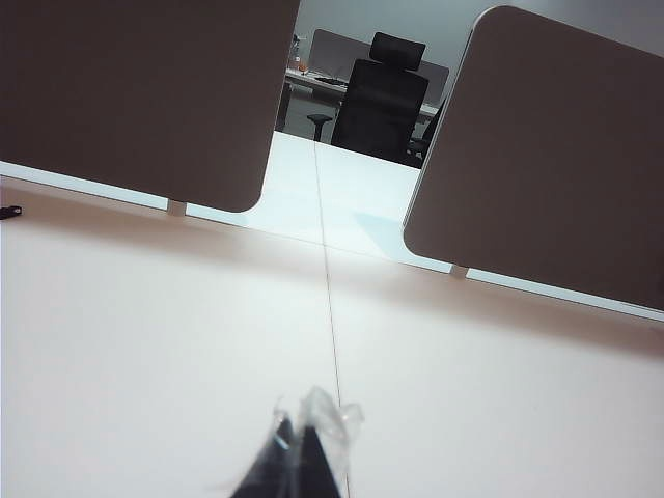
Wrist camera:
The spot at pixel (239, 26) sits 514 mm from the camera.
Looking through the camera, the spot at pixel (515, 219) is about 641 mm away.
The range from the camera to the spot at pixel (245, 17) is 510 mm.
